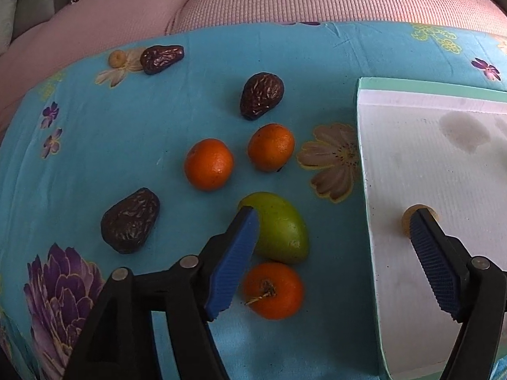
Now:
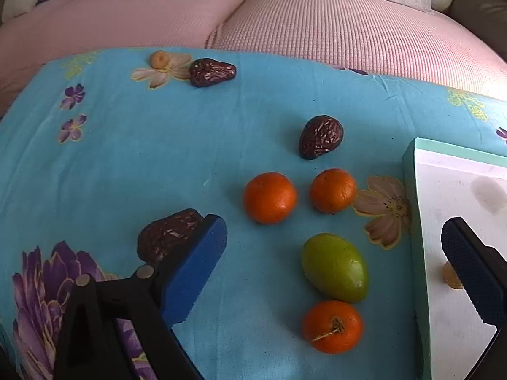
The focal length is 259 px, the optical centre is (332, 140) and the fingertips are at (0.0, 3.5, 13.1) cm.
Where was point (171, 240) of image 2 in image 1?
[125, 219]
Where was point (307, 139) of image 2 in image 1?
[245, 100]
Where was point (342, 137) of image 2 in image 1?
[282, 91]
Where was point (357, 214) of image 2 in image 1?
[303, 167]
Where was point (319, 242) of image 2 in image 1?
[248, 203]
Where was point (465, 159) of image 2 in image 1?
[430, 94]
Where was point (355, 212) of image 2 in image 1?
[301, 166]
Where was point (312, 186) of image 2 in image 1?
[249, 145]
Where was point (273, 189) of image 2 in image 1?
[207, 155]
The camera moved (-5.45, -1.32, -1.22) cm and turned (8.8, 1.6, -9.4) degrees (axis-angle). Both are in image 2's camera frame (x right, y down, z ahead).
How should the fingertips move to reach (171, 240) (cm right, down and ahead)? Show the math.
Same point in image 1: (125, 219)
Lens distortion: too large to triangulate
Estimated depth ≈ 13.0 cm
Right of the camera ≈ -10.0 cm
Down from the camera ≈ 6.2 cm
Offset = (right, down, depth) - fingertips = (-10.0, 6.2, 13.0) - (0.0, 3.5, 13.1) = (-10.0, 2.7, -0.1) cm
Between the fingers? no
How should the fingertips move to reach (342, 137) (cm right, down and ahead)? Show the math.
Same point in image 1: (282, 91)
Lens distortion: small
With the camera's turn undone = (282, 91) rotated by (-8.8, -1.6, 9.4) degrees = (281, 123)
Parallax in x = 281 - 342 = -61 px
Pixels from centre = 281 - 332 = -51 px
Depth = (focal length * move right - pixels from centre * move ahead) / parallax = (259 * (-5.45) - (-51) * (-1.22)) / (-61) = (-1411.55 - 62.22) / (-61) = -1473.77 / (-61) = 24.2 cm
Right of the camera = (x - centre x) * depth / focal length = (342 - 332) * 24.2 / 259 = 0.9 cm
Down from the camera = (y - centre y) * depth / focal length = (137 - 140) * 24.2 / 259 = -0.3 cm
Offset = (right, down, depth) - fingertips = (0.9, -0.3, 24.2) - (0.0, 3.5, 13.1) = (0.9, -3.8, 11.1) cm
Between the fingers? no
